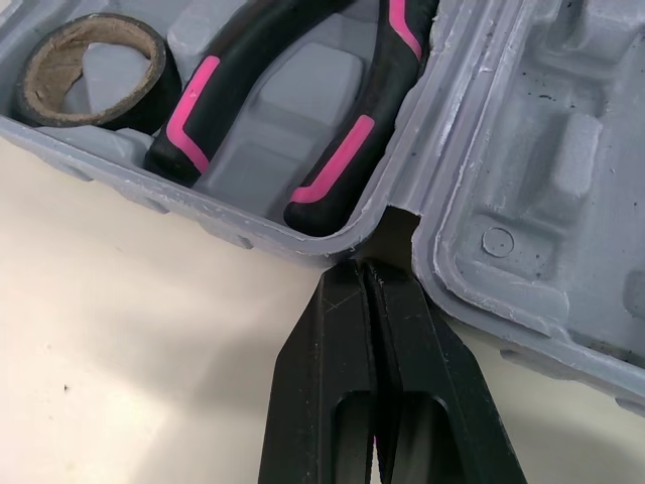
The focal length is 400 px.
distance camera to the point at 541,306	7.3 cm.
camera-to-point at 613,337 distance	8.7 cm.
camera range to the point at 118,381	9.2 cm.
